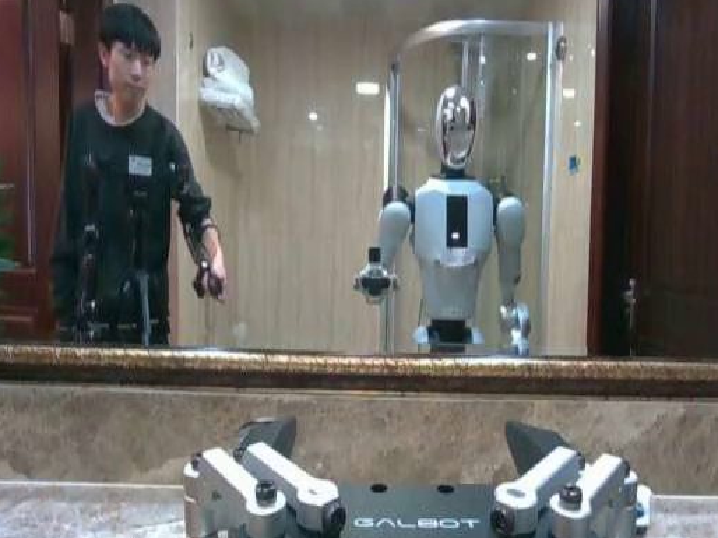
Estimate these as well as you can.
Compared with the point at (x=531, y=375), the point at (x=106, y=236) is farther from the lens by 0.75 meters.
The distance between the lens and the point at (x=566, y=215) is 2.12 meters.
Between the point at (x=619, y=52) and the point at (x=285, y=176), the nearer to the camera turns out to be the point at (x=619, y=52).
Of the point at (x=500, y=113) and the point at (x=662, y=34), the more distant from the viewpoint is the point at (x=500, y=113).
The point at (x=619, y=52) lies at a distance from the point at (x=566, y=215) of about 0.58 meters.
